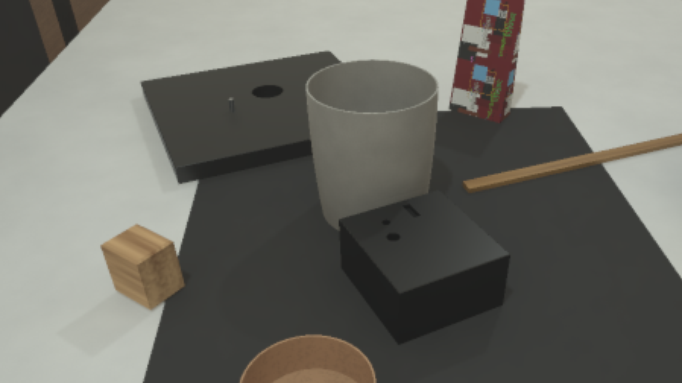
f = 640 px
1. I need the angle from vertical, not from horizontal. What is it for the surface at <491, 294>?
0 degrees
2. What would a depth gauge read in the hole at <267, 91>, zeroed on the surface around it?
1.1 centimeters
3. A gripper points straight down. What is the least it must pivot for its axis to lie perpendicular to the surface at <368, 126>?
90 degrees
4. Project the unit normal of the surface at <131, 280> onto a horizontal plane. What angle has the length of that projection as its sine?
90 degrees
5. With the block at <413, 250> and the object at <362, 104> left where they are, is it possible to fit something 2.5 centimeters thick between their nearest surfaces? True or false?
false
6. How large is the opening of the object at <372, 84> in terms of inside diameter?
8.2 centimeters
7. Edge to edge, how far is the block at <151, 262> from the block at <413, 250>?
9.7 centimeters
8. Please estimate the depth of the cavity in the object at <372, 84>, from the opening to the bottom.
8.7 centimeters
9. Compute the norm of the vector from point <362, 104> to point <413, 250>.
14.5 centimeters
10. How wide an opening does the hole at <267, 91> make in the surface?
2.9 centimeters
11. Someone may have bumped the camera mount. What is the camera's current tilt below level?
32 degrees
